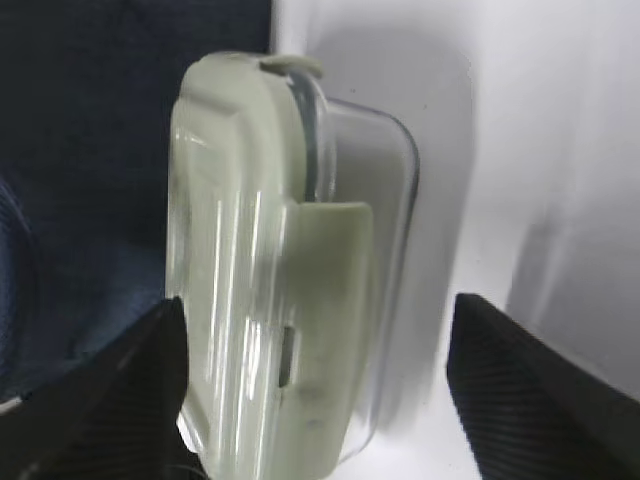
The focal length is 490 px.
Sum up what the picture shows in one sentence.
A close view of a clear container with a pale green lid on a white surface, with dark gripper fingers on either side of it.
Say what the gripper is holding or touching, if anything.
Nothing that can be clearly seen
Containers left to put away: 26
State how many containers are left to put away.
26 containers
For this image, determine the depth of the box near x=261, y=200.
Approximately 11.9 centimeters
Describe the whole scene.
A clear container with a pale green clip-on lid lies between two dark gripper fingers. It rests on a white surface, with dark blue material on the left side of the view.
